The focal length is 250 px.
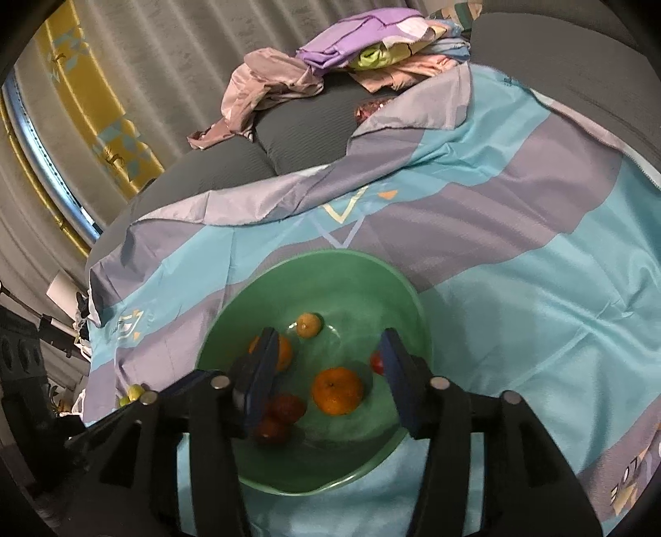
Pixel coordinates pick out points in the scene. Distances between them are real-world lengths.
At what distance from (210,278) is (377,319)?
334 mm

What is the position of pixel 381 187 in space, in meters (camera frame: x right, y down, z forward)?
(0.084, -0.141, 0.413)

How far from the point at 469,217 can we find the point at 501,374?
0.682ft

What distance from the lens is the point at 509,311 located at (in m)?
0.200

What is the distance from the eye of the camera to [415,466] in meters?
0.149

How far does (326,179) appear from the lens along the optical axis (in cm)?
43.1

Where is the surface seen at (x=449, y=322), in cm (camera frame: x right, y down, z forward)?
(11.3, 5.0, 22.2)

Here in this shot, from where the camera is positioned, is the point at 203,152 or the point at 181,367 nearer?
the point at 181,367

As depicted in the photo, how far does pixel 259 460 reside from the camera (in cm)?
15.4

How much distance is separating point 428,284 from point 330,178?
27.0 centimetres

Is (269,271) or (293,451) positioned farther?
(269,271)

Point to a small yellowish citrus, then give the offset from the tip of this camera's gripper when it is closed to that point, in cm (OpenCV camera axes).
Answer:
(310,325), offset (-2.3, 2.1, 13.0)

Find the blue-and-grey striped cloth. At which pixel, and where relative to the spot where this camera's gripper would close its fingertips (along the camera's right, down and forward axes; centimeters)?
(517, 310), offset (17.9, 0.2, 6.8)

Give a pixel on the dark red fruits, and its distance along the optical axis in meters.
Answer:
[285,409], 0.203 meters

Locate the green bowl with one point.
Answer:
(314, 258)

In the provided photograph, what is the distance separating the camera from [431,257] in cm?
28.0

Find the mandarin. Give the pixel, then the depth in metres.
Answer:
[338, 390], 0.182 metres

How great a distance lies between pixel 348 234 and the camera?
0.361m

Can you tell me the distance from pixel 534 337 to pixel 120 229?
880mm

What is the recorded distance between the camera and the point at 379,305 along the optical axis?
0.772 feet

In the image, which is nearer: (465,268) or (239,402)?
(239,402)

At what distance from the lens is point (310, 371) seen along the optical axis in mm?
241
